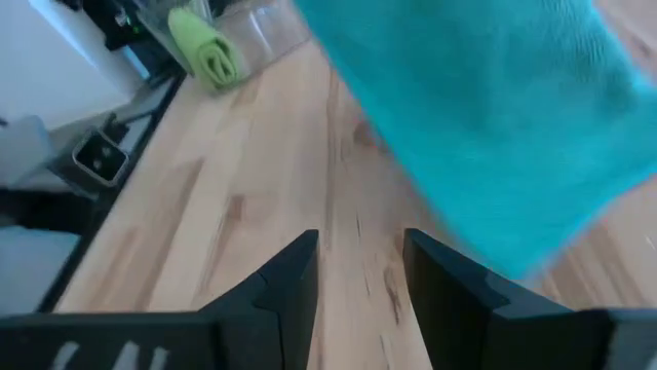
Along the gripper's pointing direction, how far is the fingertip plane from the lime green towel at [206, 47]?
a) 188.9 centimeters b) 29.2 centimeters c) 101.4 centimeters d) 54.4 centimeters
b
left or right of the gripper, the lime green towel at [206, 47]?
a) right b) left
b
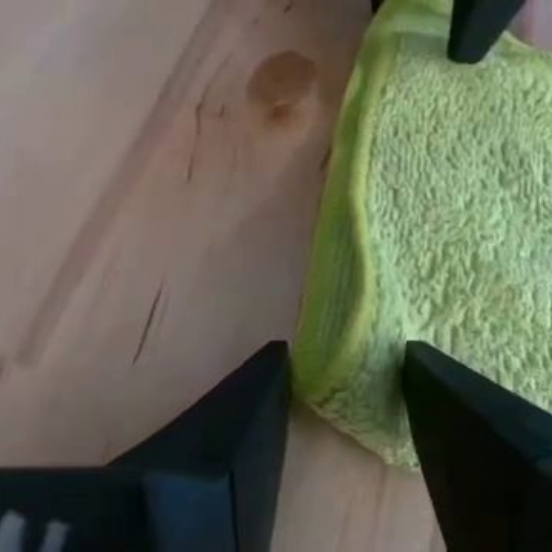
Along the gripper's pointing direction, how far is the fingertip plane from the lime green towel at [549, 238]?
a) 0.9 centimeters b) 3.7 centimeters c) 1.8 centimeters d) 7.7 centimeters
b
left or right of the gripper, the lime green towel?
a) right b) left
a
